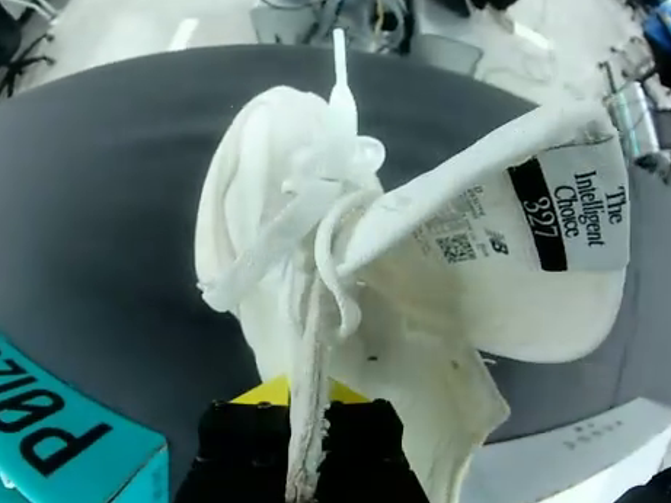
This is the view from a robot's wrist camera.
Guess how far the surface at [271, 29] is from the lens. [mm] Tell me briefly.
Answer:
Estimated at 803 mm.
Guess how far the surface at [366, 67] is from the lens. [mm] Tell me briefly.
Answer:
Estimated at 262 mm.
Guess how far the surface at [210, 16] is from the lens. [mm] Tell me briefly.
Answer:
Estimated at 1070 mm.
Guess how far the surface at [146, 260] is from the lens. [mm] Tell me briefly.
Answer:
Estimated at 238 mm.
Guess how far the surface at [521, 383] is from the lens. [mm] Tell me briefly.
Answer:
Estimated at 247 mm.
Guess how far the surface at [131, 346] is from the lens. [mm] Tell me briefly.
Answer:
Estimated at 231 mm.
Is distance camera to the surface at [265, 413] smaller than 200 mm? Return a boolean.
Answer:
True
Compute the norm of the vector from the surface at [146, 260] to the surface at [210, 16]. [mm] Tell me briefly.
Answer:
Roughly 1478 mm in a straight line.
